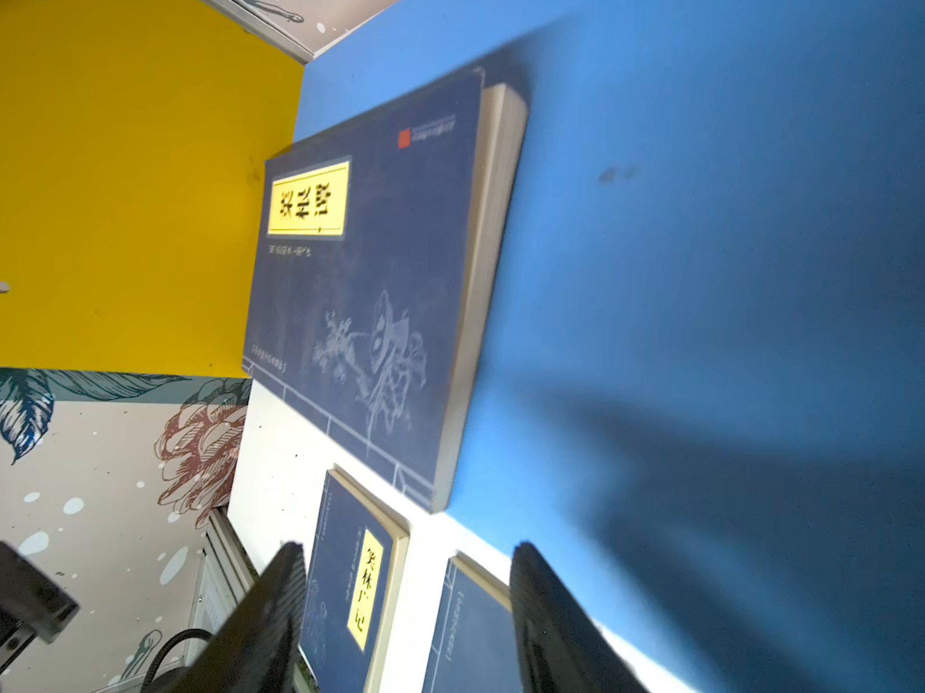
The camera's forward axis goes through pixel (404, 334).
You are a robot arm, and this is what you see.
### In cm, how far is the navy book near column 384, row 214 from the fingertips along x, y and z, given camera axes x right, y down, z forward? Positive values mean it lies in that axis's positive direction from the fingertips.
(-0.8, -9.6, 6.4)

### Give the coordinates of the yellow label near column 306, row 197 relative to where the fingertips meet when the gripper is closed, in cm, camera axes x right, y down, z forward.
(-5.3, -12.0, 11.6)

